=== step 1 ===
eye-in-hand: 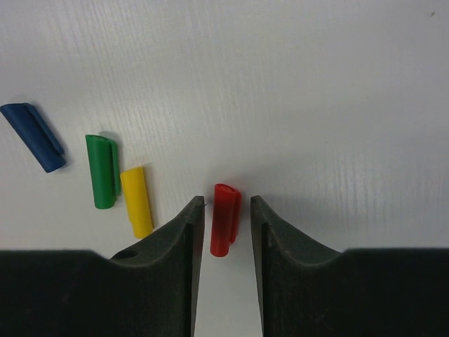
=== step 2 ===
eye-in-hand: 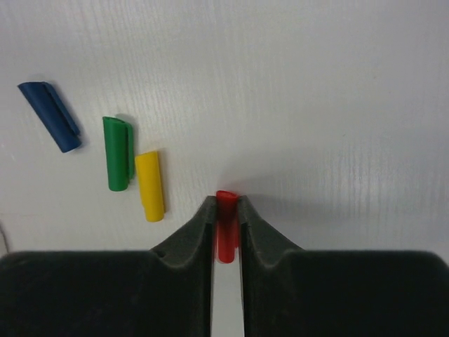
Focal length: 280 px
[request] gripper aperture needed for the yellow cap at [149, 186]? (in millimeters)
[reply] 13 mm
